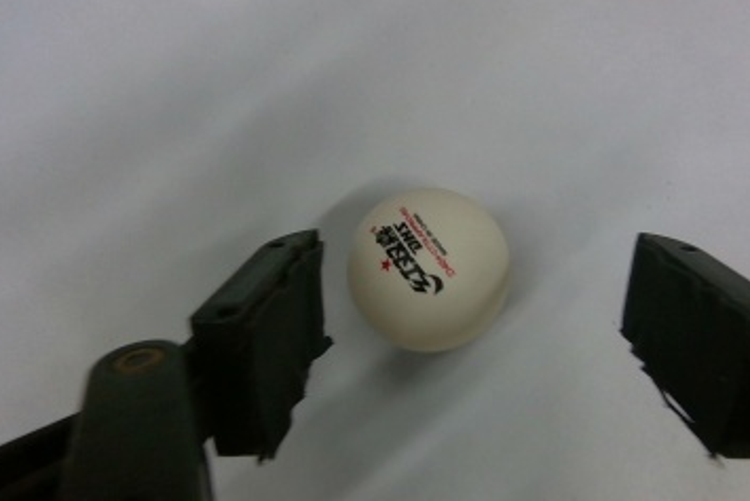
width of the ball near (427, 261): 35 mm
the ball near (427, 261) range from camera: 93 mm
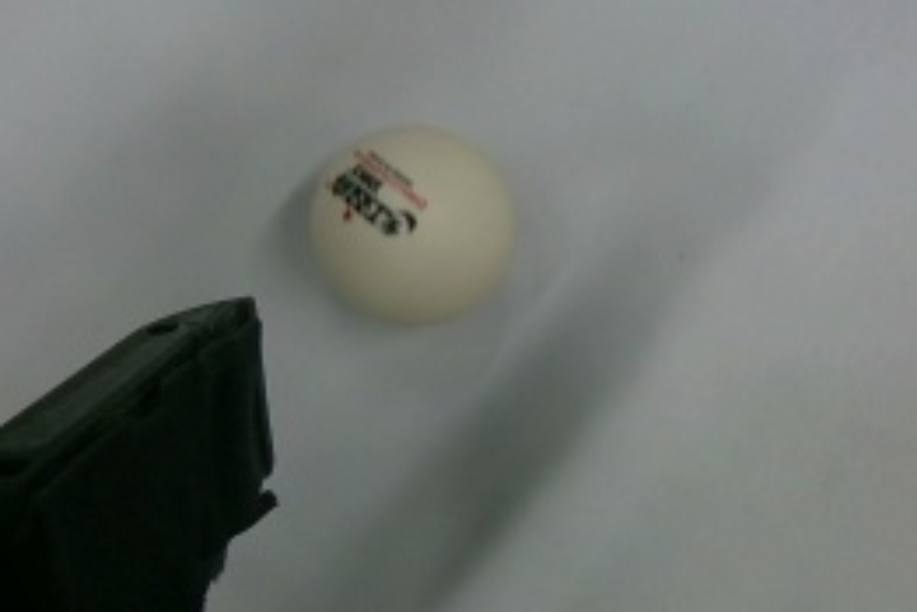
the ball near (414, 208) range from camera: 135 mm
